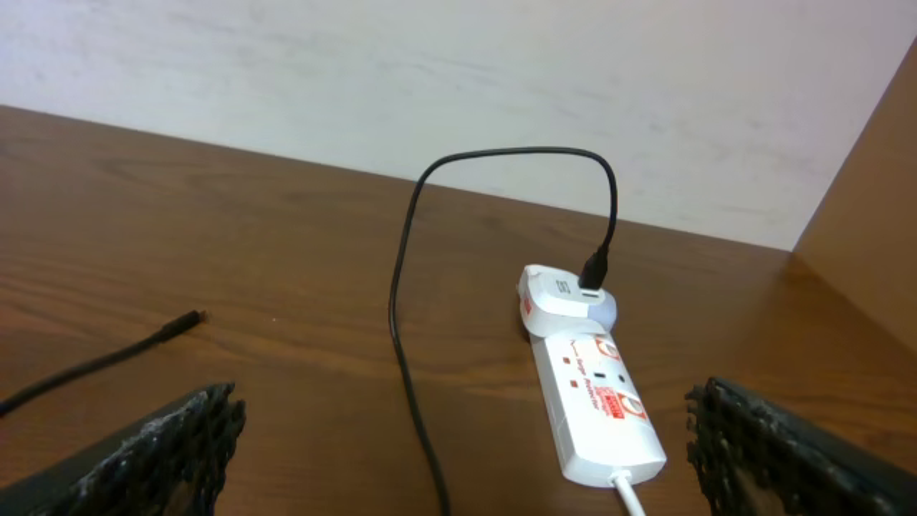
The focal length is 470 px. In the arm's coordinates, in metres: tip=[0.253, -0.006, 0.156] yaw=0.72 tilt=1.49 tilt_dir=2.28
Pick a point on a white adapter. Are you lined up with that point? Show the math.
White adapter: at (606, 442)
Spot straight below the gripper: below the picture
Offset right in the picture ≈ 0.118 m
Offset up in the picture ≈ 0.128 m
Picture right, in the arm's axes = (cos(yaw), sin(yaw)) = (cos(0.72), sin(0.72)) = (0.752, 0.659)
Picture up, in the arm's axes = (-sin(yaw), cos(yaw)) = (-0.659, 0.752)
Move = offset right · picture right + offset up · picture up = 0.118 · (0.752, 0.659) + 0.128 · (-0.659, 0.752) = (0.004, 0.174) m
Goal = tip + move = (0.253, -0.006) + (0.004, 0.174) = (0.257, 0.168) m
Distance to move = √(0.004² + 0.174²) = 0.174 m
Lined up (within 0.02 m)? 0.174 ≥ 0.02, so no
